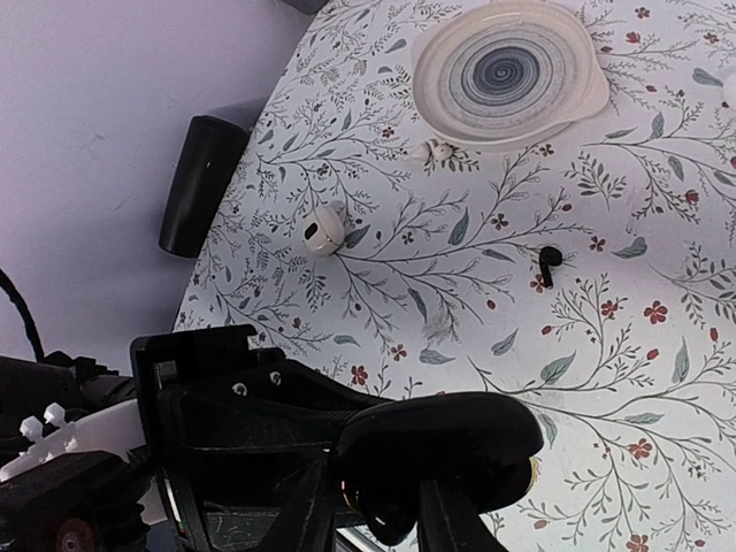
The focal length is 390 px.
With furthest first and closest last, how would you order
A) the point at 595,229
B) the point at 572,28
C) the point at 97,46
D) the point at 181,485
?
the point at 97,46, the point at 572,28, the point at 595,229, the point at 181,485

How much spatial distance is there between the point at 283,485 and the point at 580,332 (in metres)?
0.227

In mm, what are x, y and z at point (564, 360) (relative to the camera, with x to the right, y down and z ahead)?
(141, 63, 256)

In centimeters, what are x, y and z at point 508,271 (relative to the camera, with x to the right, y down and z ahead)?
(11.0, -0.1, 29.7)

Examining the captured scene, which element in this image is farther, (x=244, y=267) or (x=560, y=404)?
(x=244, y=267)

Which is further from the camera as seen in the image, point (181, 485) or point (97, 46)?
point (97, 46)

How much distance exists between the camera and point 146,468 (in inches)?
4.62

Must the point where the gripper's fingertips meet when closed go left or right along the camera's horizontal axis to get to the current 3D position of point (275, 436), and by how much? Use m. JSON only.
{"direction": "left", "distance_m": 0.030}

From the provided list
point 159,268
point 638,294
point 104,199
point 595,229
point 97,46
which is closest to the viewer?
point 638,294

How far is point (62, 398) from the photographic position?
0.141 m

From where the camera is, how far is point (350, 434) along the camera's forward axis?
0.085 meters

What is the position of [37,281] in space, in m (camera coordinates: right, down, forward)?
(-0.492, 0.011, 0.436)

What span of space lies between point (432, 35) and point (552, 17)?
0.130 meters

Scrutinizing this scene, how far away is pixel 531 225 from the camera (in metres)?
0.293

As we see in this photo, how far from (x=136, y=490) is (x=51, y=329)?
56.8 cm

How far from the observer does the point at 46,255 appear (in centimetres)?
44.0

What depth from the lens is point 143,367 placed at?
0.128 meters

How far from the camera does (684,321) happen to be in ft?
0.688

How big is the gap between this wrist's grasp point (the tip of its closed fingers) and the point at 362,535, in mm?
287

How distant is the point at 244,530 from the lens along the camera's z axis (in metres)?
0.110

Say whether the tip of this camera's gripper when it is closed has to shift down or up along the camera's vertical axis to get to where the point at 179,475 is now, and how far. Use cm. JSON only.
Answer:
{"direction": "down", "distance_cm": 2.0}

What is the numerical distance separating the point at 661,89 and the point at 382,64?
1.043 ft

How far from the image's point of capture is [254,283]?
466 mm

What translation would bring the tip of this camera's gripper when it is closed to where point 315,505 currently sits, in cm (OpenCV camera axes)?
(-1.2, -0.6, -2.4)

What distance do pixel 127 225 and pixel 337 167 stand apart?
14.04 inches

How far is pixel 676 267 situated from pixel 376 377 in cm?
26.3

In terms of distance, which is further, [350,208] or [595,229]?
[350,208]
